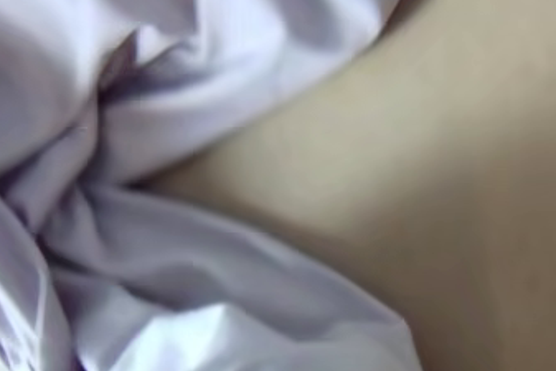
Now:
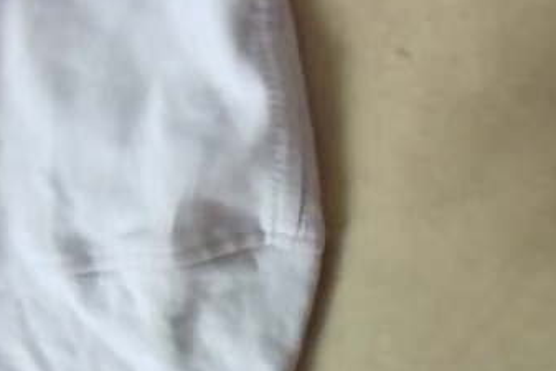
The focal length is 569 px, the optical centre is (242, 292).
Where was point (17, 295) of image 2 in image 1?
out of view
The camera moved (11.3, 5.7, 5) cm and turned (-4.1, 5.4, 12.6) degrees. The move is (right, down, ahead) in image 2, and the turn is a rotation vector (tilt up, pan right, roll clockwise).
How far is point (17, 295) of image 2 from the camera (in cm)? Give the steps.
In image 1: out of view, so can't triangulate
Depth ≈ 20.1 cm
